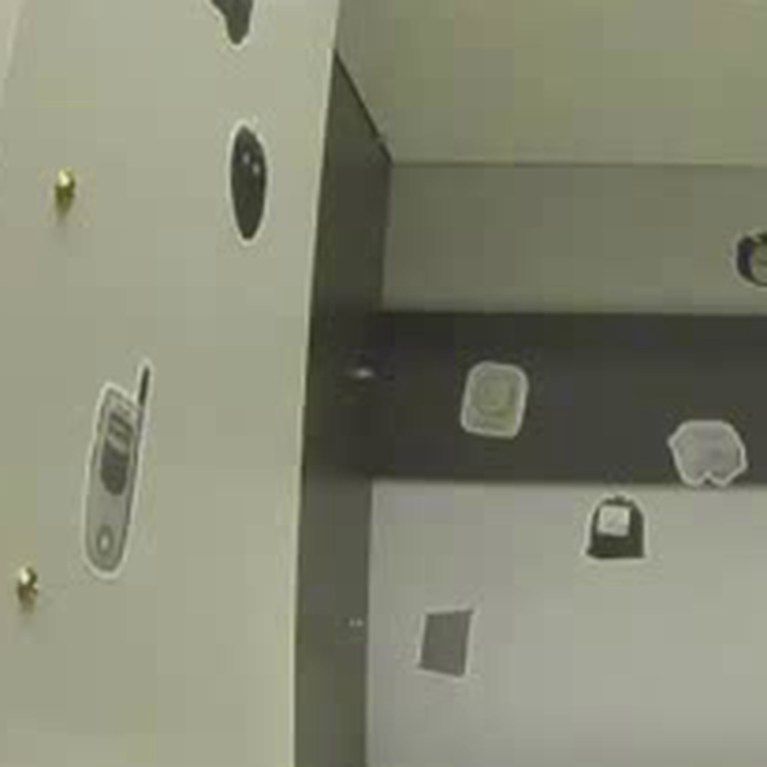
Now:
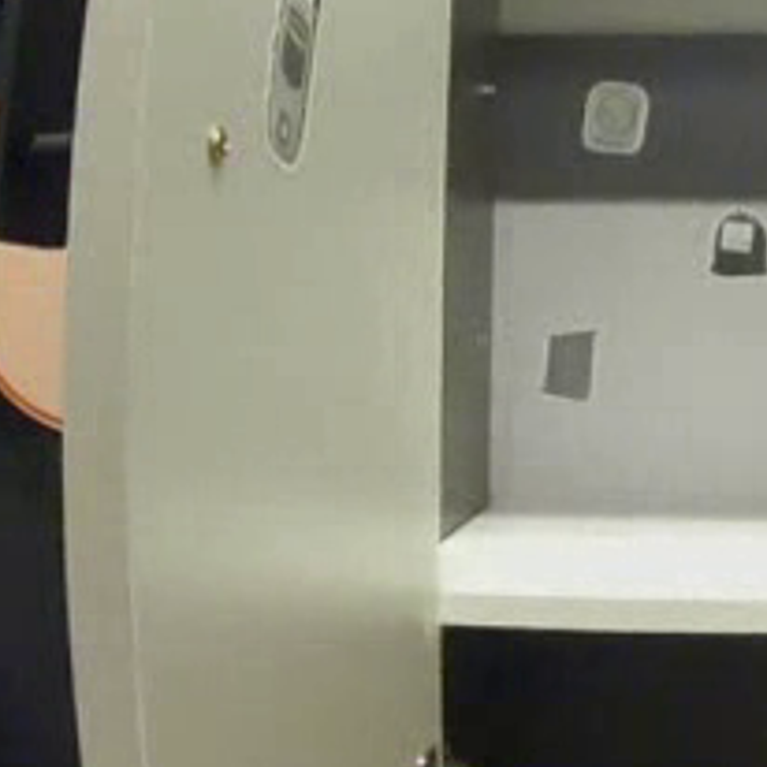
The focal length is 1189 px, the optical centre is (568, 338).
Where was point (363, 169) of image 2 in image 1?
[198, 528]
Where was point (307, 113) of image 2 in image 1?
[130, 503]
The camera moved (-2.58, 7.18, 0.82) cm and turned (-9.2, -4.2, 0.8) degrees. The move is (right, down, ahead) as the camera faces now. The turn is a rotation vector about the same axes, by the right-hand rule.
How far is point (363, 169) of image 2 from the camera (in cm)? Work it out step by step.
Match in image 1: (198, 528)
Lens distortion: too large to triangulate
Depth by eye ≈ 37.0 cm
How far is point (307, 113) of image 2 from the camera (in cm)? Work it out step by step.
Match in image 1: (130, 503)
Lens distortion: too large to triangulate
Depth by eye ≈ 31.3 cm
